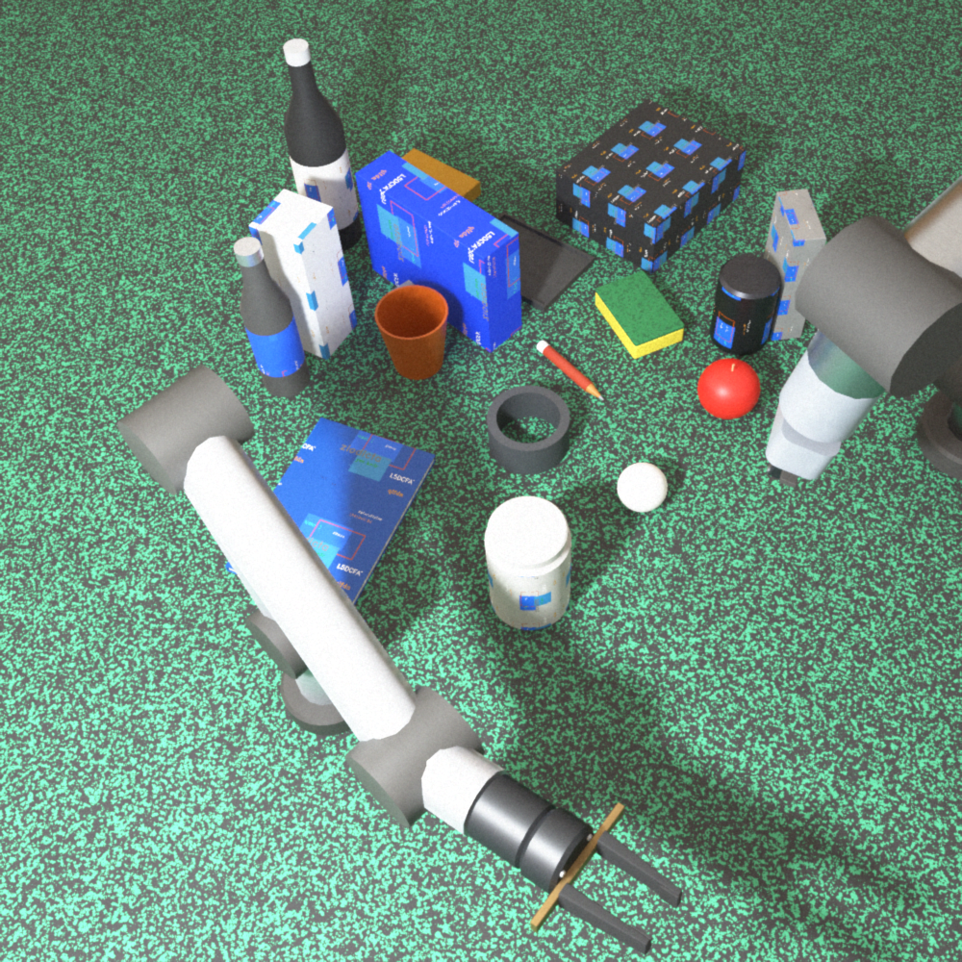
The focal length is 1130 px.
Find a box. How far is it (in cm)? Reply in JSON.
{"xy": [792, 255], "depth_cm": 132.4}
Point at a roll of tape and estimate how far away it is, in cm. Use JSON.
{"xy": [528, 407], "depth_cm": 138.2}
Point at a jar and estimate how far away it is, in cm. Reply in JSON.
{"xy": [528, 562], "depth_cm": 111.6}
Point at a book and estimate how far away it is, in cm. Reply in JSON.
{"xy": [351, 497], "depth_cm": 133.0}
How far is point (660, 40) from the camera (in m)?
1.82
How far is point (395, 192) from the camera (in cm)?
139.7
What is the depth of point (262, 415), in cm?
142.3
